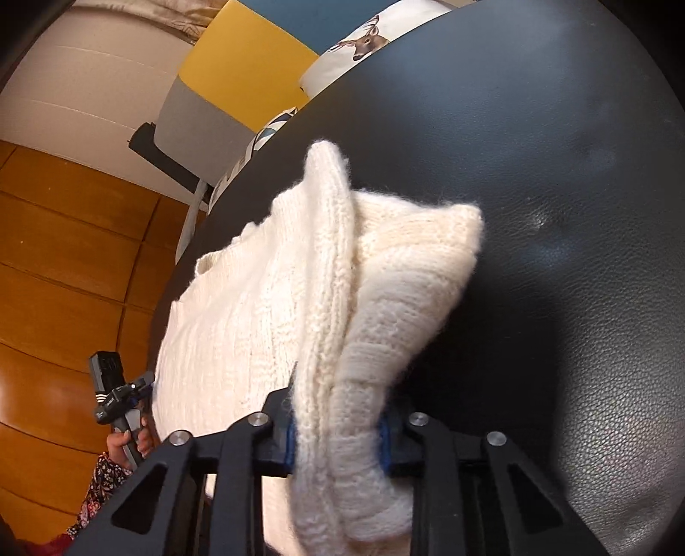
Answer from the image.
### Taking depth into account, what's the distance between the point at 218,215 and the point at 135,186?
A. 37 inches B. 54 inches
B

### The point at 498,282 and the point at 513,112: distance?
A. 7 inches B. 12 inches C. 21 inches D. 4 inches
D

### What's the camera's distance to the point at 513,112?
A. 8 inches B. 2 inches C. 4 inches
C

